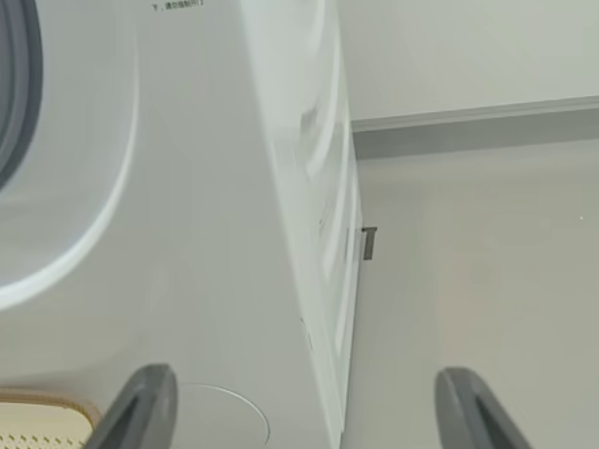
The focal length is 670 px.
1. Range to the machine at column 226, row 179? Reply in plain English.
The distance between the camera and the machine at column 226, row 179 comes out to 43.3 cm.
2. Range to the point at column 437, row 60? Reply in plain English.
The distance between the camera and the point at column 437, row 60 comes out to 100.4 cm.
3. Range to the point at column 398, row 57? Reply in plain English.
The distance between the camera and the point at column 398, row 57 comes out to 100.5 cm.
